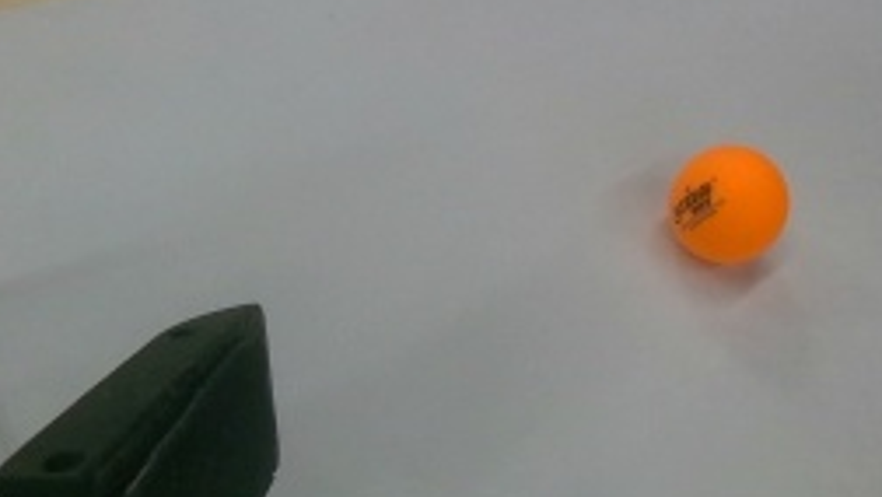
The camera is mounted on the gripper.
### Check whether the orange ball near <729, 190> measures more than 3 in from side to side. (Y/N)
N.

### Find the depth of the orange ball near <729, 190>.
The depth is 9.5 in.

